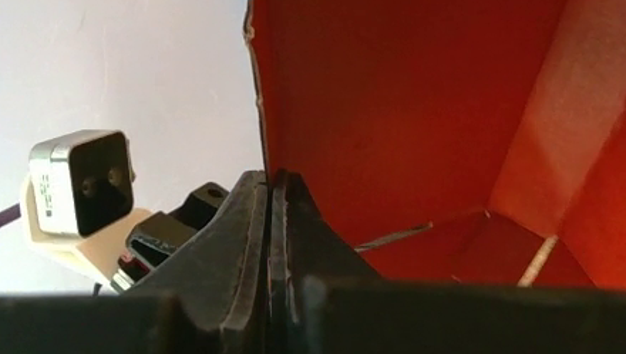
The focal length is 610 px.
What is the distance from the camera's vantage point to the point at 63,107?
25.82 inches

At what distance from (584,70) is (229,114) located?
1.832 ft

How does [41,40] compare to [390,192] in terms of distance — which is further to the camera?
[41,40]

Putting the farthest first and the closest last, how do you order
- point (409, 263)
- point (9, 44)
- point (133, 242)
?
1. point (9, 44)
2. point (133, 242)
3. point (409, 263)

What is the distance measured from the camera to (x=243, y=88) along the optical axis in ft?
2.274

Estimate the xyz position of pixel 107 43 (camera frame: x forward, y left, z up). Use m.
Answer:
(0.651, 0.228, 0.148)

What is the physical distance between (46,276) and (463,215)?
0.604m

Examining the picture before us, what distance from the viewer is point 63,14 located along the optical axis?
2.084 feet

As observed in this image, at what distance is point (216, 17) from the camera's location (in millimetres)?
670

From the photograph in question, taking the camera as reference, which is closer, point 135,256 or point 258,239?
point 258,239

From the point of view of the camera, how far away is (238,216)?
111 mm

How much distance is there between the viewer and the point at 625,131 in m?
0.165

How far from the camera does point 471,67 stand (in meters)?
0.157

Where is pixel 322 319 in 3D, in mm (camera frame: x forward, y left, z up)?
(35, 0, -8)

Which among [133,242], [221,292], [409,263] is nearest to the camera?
[221,292]

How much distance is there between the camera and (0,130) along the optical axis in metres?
0.647

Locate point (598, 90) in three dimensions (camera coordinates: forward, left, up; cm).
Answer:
(16.6, -7.5, 2.3)

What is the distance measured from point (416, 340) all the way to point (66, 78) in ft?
2.251

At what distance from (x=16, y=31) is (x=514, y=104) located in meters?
0.605

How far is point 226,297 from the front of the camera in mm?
76

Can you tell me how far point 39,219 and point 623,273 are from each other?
0.231 meters

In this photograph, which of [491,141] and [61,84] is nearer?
[491,141]

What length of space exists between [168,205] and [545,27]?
1.947 feet
